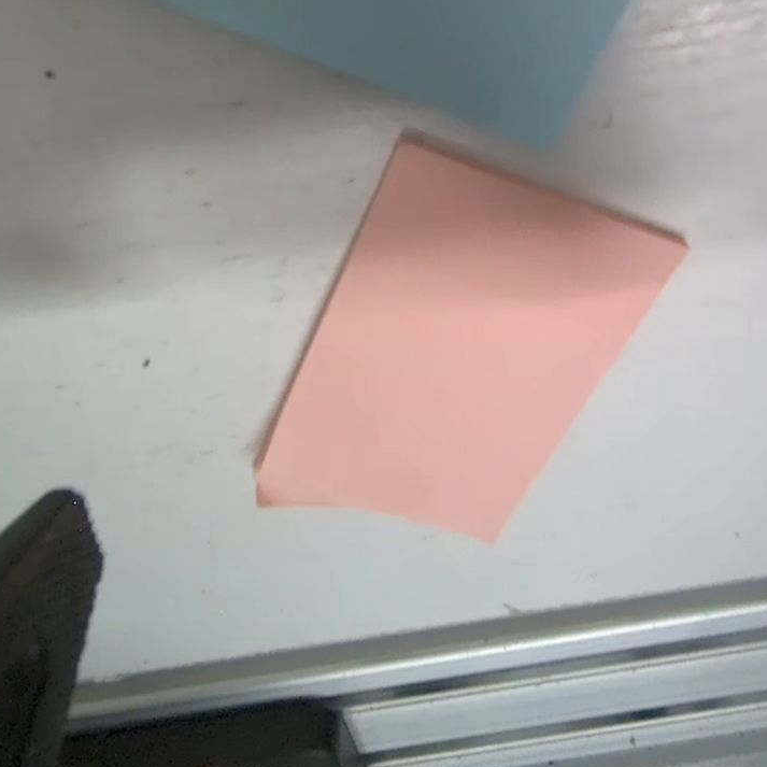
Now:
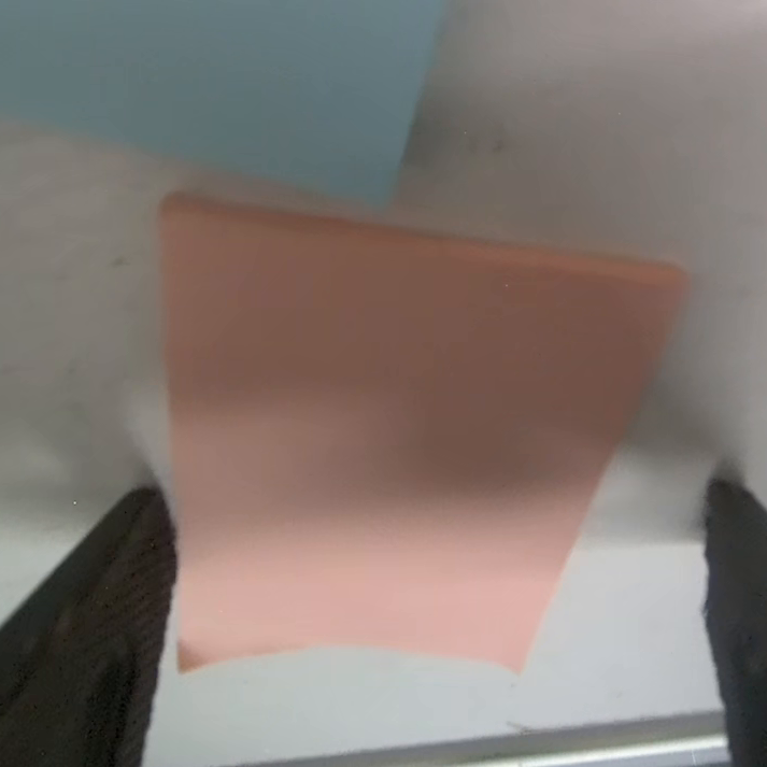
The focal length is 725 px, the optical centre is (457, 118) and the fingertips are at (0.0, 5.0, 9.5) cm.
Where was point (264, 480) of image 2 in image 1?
[372, 355]
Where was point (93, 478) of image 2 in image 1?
[259, 355]
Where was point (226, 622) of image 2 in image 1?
[294, 474]
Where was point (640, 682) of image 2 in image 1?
[611, 564]
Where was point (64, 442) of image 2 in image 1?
[247, 323]
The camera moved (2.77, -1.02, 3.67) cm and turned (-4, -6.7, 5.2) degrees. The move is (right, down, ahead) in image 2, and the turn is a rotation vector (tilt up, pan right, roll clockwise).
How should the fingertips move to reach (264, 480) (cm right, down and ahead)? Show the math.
Match in image 1: (372, 355)
Lens distortion: small
Corrected for the turn = (372, 355) rotated by (4, 6.7, -5.2) degrees = (477, 302)
Shift in x = 477 - 264 = 213 px
Pixels from centre = 477 - 457 = 20 px
Depth = (focal length · move right - pixels from centre · move ahead) / shift = (725 · 2.77 - 20 · 3.67) / 213 = (2008.25 - 73.4) / 213 = 1934.85 / 213 = 9.1 cm
Right of the camera ≈ -2.4 cm
Down from the camera ≈ 4.3 cm
From the fingertips = (right, down, depth) - fingertips = (-2.4, 4.3, 9.1) - (0.0, 5.0, 9.5) = (-2.4, -0.7, -0.4) cm
Between the fingers? maybe
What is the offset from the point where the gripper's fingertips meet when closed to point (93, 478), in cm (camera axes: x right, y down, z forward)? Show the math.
Match in image 1: (259, 355)
Lens distortion: small
Corrected for the turn = (259, 355) rotated by (4, 6.7, -5.2) degrees = (370, 308)
Shift in x = 370 - 93 = 277 px
Pixels from centre = 370 - 457 = -87 px
Depth = (focal length · move right - pixels from centre · move ahead) / shift = (725 · 2.77 - (-87) · 3.67) / 277 = (2008.25 - (-319.29)) / 277 = 2327.54 / 277 = 8.4 cm
Right of the camera ≈ -4.2 cm
Down from the camera ≈ 3.9 cm
From the fingertips = (right, down, depth) - fingertips = (-4.2, 3.9, 8.4) - (0.0, 5.0, 9.5) = (-4.2, -1.1, -1.1) cm
Between the fingers? maybe
